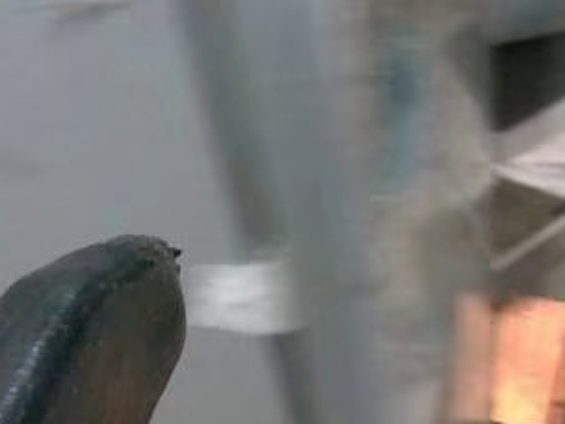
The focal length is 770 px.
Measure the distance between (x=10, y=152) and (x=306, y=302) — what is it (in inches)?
4.56

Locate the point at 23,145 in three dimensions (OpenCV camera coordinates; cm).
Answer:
(-8.7, -2.2, 27.2)

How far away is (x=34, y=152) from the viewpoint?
0.27 meters

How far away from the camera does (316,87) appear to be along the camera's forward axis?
23.6cm

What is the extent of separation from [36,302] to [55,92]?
0.19 m

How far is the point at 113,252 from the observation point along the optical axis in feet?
0.29

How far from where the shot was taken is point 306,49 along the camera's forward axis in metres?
0.23

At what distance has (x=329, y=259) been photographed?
0.893 feet

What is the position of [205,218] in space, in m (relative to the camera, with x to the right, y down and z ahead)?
(-0.025, 0.003, 0.268)

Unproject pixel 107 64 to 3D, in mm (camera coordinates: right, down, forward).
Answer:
(-51, -44, 238)

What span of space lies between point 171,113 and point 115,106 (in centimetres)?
1.8

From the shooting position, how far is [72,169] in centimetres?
27.2

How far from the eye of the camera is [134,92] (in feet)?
0.79

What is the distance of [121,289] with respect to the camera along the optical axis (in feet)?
0.27

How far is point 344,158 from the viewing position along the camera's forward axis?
252mm
